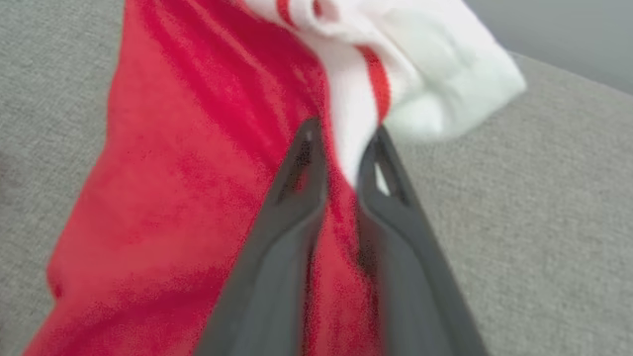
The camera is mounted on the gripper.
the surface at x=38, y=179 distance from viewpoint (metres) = 0.170
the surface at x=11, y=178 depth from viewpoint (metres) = 0.169
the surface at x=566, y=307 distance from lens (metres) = 0.175
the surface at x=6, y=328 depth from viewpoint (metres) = 0.149
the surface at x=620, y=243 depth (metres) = 0.192
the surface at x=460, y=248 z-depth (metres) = 0.179
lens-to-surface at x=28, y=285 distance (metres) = 0.155
